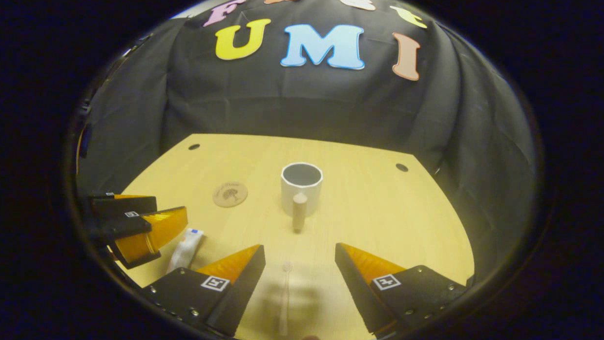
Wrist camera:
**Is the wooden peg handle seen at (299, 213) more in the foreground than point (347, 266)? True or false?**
false

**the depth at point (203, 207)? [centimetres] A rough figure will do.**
30 centimetres from the camera.

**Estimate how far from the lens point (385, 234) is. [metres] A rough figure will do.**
Roughly 0.26 metres.

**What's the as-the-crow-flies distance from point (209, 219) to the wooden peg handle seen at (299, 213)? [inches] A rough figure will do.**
Approximately 8 inches.

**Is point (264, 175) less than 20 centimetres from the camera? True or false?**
false

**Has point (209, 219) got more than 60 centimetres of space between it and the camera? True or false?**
false

